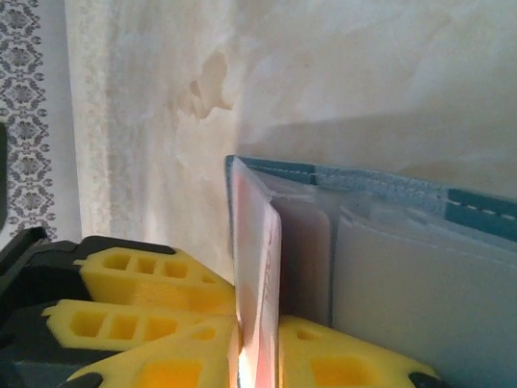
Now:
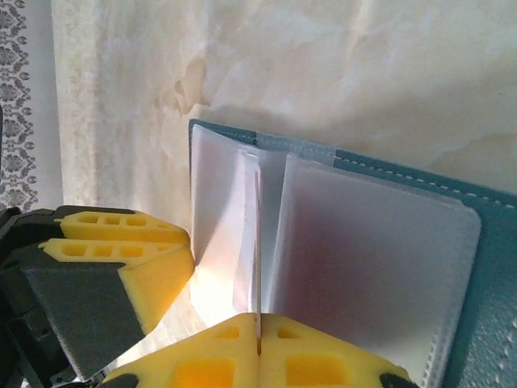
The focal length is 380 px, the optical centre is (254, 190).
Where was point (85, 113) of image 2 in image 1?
[98, 114]
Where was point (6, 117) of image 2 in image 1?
[21, 120]
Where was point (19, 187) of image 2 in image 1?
[35, 190]
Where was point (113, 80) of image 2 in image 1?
[125, 80]
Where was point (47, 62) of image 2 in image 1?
[62, 62]
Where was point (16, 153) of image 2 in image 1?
[32, 156]
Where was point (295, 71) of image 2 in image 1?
[342, 67]
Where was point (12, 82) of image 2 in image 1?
[26, 83]
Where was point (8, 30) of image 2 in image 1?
[22, 30]
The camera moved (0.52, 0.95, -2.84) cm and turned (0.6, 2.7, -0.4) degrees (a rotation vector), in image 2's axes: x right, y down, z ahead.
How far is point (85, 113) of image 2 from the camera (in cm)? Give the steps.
Match in image 1: (98, 114)
Lens distortion: small
Corrected for the turn = (98, 114) rotated by (-0.6, -2.7, 0.4) degrees = (78, 115)
Disparity in x = 78 - 85 = -7 px, too small to triangulate
Depth by eye: about 43.5 cm
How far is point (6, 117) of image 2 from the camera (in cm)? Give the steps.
Match in image 1: (21, 120)
Lens distortion: small
Corrected for the turn = (21, 120) rotated by (-0.6, -2.7, 0.4) degrees = (-3, 120)
Disparity in x = -3 - 6 = -9 px, too small to triangulate
Depth by eye: about 63.1 cm
